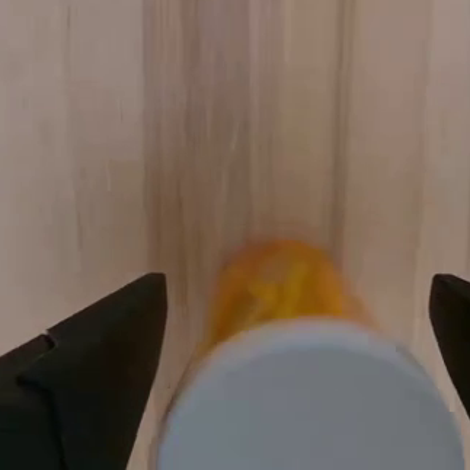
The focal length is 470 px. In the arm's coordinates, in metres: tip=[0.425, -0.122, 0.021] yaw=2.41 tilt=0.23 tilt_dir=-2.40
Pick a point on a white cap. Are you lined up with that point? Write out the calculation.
White cap: pixel (307, 397)
Spot straight below the gripper: (307, 290)
Offset right in the image ~ -0.006 m
Offset up in the image ~ -0.001 m
Image right, in the arm's axes = (cos(yaw), sin(yaw)) = (cos(2.41), sin(2.41)) = (-0.744, 0.668)
Image up, in the arm's axes = (-sin(yaw), cos(yaw)) = (-0.668, -0.744)
Move = offset right * image right + offset up * image up = -0.006 * (-0.744, 0.668) + (-0.001) * (-0.668, -0.744) = (0.005, -0.003) m
New position = tip + move = (0.425, -0.122) + (0.005, -0.003) = (0.430, -0.125) m
Distance to move = sqrt(0.005**2 + (-0.003)**2) = 0.006 m
Lined up (within 0.02 m)? 0.006 < 0.02, so yes
